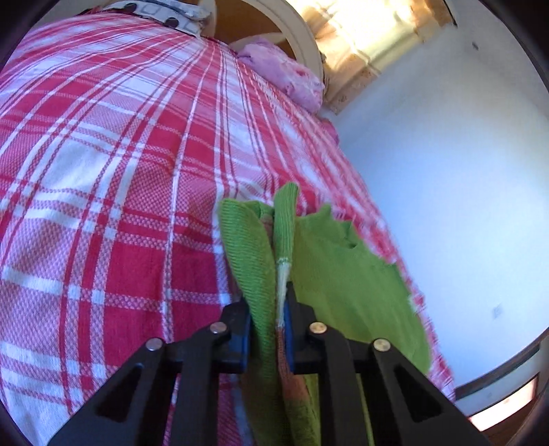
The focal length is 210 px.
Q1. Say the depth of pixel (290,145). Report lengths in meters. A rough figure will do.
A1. approximately 0.40 m

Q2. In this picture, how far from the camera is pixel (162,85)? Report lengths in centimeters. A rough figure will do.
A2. approximately 21 cm

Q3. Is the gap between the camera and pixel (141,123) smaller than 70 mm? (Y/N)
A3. N

